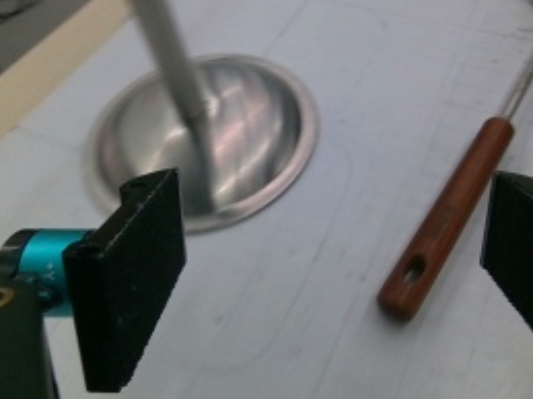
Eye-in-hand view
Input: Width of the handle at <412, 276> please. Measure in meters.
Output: ~0.016 meters.
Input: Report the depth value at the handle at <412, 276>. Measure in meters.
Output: ~0.199 meters.
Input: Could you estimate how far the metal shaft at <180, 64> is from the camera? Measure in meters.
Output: ~0.238 meters.
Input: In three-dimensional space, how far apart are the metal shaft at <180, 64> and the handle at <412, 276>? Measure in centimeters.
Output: ~15.9 centimeters.
